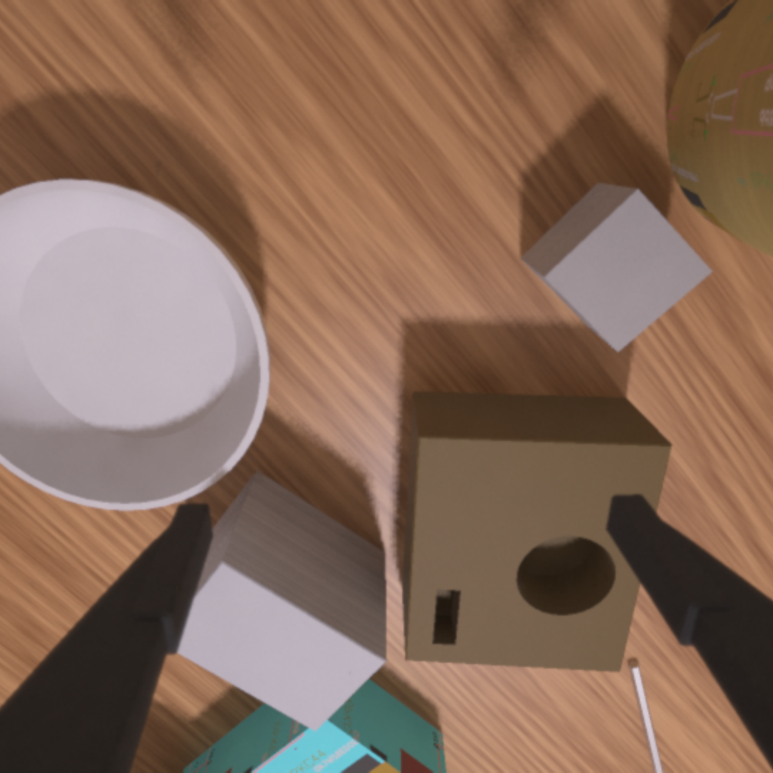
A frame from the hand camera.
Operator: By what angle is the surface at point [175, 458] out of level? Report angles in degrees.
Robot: 51°
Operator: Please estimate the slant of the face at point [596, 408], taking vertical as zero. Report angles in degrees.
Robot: 0°
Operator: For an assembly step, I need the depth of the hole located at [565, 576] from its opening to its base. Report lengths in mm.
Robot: 19 mm
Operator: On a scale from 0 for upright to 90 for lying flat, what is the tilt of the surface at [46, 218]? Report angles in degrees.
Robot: 38°
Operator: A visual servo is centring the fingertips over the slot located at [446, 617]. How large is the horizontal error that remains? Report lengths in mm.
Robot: 79 mm
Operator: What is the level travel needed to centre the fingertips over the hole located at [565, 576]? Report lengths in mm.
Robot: 79 mm
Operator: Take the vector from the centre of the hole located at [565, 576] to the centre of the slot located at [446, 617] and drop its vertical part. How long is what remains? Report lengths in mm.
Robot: 38 mm
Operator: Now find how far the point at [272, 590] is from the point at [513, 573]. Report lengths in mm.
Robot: 72 mm
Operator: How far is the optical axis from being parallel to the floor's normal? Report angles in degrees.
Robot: 21°
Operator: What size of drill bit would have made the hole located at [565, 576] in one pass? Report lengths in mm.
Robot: 29 mm
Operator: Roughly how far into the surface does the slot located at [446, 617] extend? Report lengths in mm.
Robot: 13 mm
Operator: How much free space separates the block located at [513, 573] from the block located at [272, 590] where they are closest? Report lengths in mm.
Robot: 7 mm
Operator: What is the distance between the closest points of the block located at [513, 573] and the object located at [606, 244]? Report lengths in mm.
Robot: 24 mm
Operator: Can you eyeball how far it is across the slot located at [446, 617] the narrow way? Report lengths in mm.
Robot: 7 mm
